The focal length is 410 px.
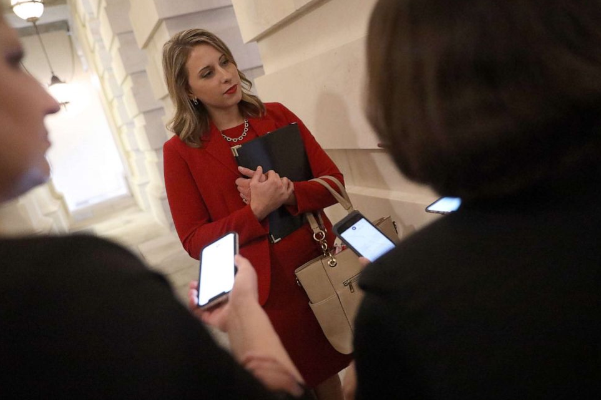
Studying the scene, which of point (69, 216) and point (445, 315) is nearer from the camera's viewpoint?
point (445, 315)

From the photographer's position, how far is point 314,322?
1378 millimetres

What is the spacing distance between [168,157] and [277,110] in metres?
0.42

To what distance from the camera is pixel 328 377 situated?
1.41m

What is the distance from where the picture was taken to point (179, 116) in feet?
4.67

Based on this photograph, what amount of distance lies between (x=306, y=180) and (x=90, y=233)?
1.04 metres

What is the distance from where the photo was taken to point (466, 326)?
484mm

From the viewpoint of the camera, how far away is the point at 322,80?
5.66 ft

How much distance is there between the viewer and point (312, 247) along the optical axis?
1415 millimetres

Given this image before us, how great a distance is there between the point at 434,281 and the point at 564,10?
35cm

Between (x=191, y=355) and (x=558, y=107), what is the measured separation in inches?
19.4

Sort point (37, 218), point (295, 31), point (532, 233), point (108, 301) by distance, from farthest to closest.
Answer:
1. point (37, 218)
2. point (295, 31)
3. point (532, 233)
4. point (108, 301)

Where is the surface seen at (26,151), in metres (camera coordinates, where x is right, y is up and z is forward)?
(-0.30, 0.05, 0.45)

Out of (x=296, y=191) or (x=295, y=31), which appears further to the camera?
(x=295, y=31)

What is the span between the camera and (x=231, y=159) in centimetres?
137

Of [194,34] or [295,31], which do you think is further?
[295,31]

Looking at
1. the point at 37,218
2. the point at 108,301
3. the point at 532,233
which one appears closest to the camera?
the point at 108,301

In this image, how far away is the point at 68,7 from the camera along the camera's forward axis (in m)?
8.02

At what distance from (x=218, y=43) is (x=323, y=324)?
1.03 metres

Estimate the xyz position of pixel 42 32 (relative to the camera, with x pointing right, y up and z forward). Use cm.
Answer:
(-563, 366, 899)

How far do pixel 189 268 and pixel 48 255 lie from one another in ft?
12.0

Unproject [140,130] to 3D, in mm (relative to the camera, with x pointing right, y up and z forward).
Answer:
(-1918, 839, 4956)

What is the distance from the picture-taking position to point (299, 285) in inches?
53.2
